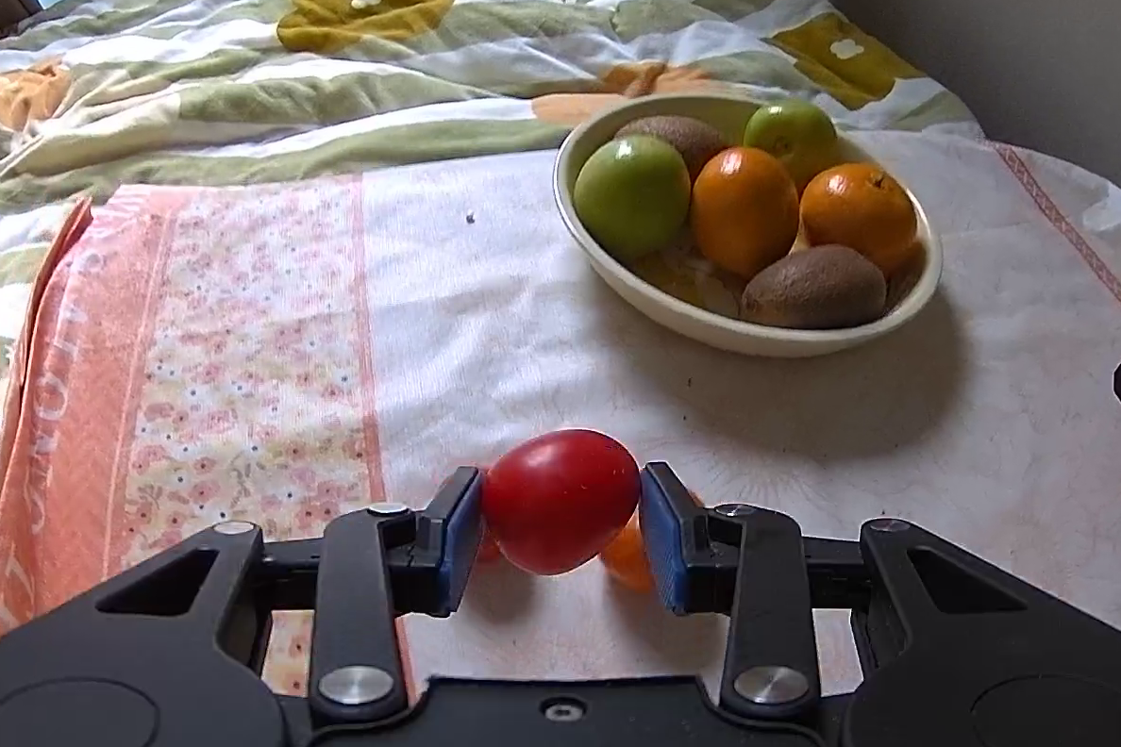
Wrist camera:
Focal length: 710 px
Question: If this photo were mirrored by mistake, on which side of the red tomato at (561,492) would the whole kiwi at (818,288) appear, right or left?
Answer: left

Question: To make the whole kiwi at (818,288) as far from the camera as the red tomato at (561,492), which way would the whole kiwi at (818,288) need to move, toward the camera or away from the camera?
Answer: toward the camera

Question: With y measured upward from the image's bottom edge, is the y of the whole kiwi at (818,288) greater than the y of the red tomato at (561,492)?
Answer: yes

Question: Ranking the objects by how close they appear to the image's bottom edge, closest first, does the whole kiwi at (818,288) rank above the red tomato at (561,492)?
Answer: no

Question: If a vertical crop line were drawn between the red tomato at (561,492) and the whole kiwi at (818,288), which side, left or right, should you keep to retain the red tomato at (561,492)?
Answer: left

